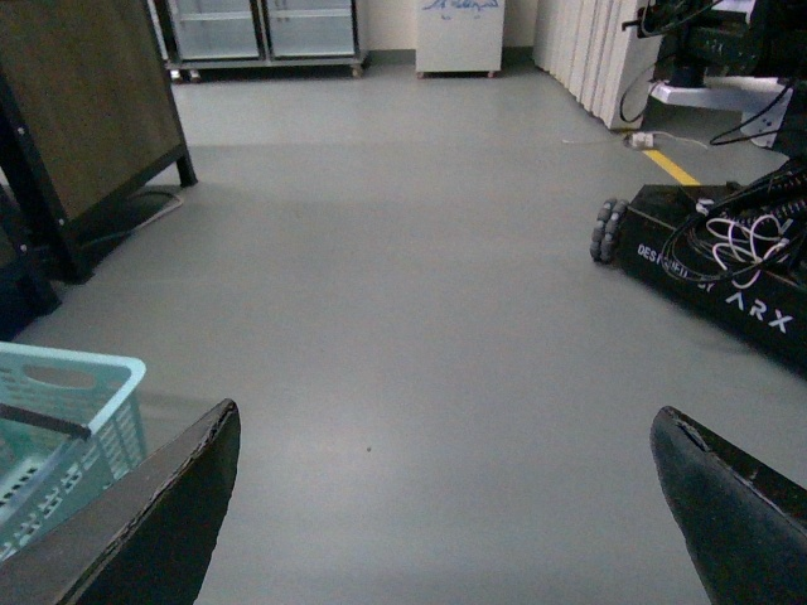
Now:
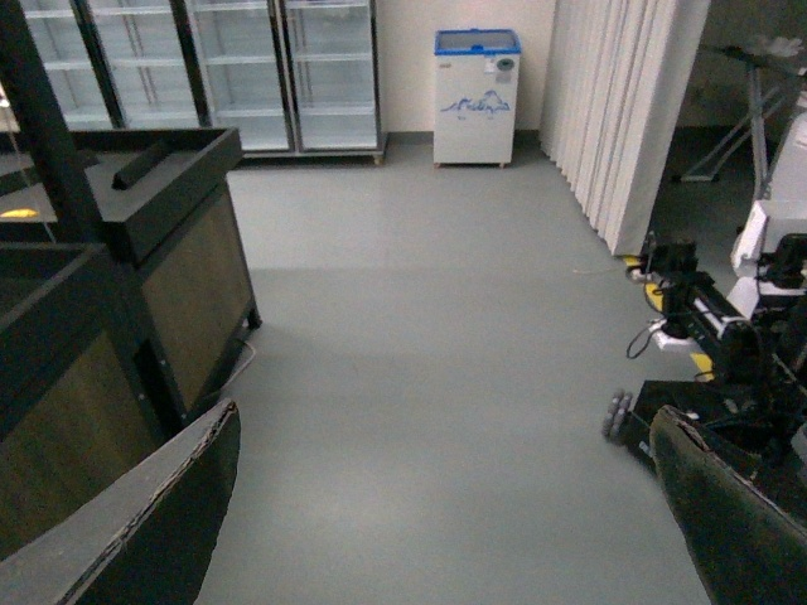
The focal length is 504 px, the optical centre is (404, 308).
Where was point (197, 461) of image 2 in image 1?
on the gripper
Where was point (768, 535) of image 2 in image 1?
on the gripper
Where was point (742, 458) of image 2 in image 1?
on the gripper
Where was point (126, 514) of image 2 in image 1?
on the gripper
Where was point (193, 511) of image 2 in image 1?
on the gripper
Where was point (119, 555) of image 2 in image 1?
on the gripper
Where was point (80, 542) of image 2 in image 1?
on the gripper
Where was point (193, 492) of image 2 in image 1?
on the gripper
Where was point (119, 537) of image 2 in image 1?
on the gripper
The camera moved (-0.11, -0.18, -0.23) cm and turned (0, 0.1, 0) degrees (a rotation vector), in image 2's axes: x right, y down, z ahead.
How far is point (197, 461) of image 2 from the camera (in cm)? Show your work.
In image 1: it moves with the camera, so can't triangulate
Depth by eye: about 8.1 cm
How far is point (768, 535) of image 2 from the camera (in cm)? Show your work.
In image 1: it moves with the camera, so can't triangulate
Depth by eye: about 7.2 cm
